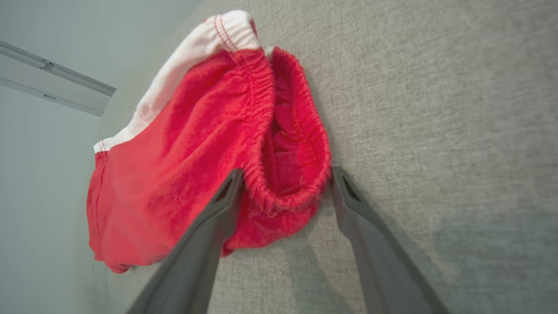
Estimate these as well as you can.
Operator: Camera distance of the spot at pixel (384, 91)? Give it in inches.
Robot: 3.9in
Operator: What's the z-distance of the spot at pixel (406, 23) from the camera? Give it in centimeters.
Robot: 9.9cm
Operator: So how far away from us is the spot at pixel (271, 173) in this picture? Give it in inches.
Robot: 4.3in
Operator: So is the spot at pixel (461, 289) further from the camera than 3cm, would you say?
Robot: yes
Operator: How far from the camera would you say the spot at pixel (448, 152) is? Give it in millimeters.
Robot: 79mm
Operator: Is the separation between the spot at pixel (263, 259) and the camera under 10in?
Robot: yes
